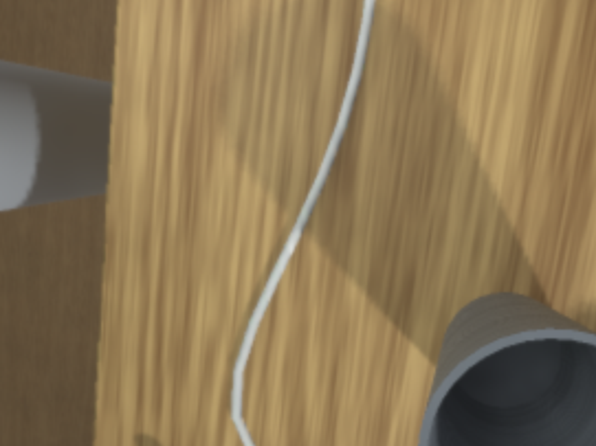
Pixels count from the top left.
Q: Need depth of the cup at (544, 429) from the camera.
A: 25.3 cm
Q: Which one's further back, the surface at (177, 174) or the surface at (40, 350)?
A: The surface at (40, 350)
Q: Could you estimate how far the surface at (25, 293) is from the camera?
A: 102.2 cm
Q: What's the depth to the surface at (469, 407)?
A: 27.1 cm
